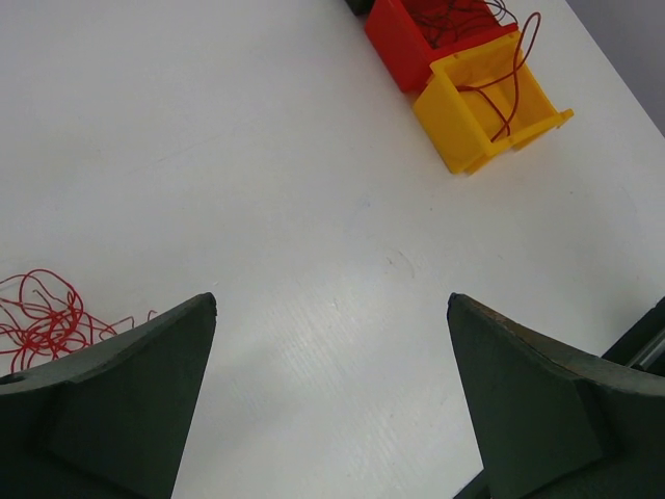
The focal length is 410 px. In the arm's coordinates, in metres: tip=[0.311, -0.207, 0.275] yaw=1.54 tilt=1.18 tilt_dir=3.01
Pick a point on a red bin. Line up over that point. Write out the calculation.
Red bin: at (411, 33)
Going straight down, the gripper lands at: (265, 346)
Offset right in the picture: about 0.132 m
Offset up in the picture: about 0.327 m
Picture right, in the arm's axes = (cos(yaw), sin(yaw)) = (cos(1.54), sin(1.54)) = (0.031, 1.000)
Picture up, in the arm's axes = (-sin(yaw), cos(yaw)) = (-1.000, 0.031)
Move = offset right * picture right + offset up * picture up = 0.132 * (0.031, 1.000) + 0.327 * (-1.000, 0.031) = (-0.323, 0.142) m
New position = tip + move = (0.311, -0.207) + (-0.323, 0.142) = (-0.012, -0.065) m
Length of the move = sqrt((-0.323)^2 + 0.142^2) = 0.353 m
Already lined up (within 0.02 m)? 0.353 >= 0.02, so no
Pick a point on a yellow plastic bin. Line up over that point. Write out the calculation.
Yellow plastic bin: at (460, 122)
Going straight down, the gripper lands at: (265, 346)
Offset right in the picture: about 0.192 m
Offset up in the picture: about 0.237 m
Picture right, in the arm's axes = (cos(yaw), sin(yaw)) = (cos(1.54), sin(1.54)) = (0.031, 1.000)
Picture up, in the arm's axes = (-sin(yaw), cos(yaw)) = (-1.000, 0.031)
Move = offset right * picture right + offset up * picture up = 0.192 * (0.031, 1.000) + 0.237 * (-1.000, 0.031) = (-0.231, 0.199) m
New position = tip + move = (0.311, -0.207) + (-0.231, 0.199) = (0.080, -0.008) m
Length of the move = sqrt((-0.231)^2 + 0.199^2) = 0.305 m
Already lined up (within 0.02 m)? 0.305 >= 0.02, so no
